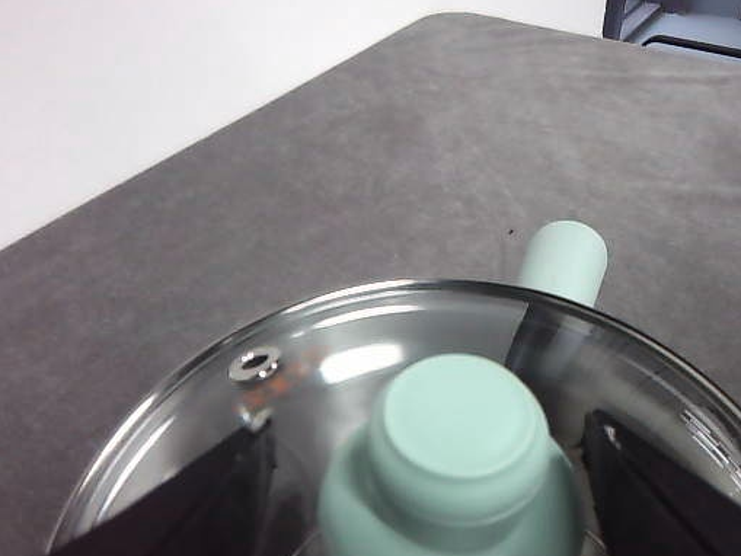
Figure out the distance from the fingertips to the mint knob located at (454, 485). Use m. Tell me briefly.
The distance from the fingertips to the mint knob located at (454, 485) is 0.021 m.
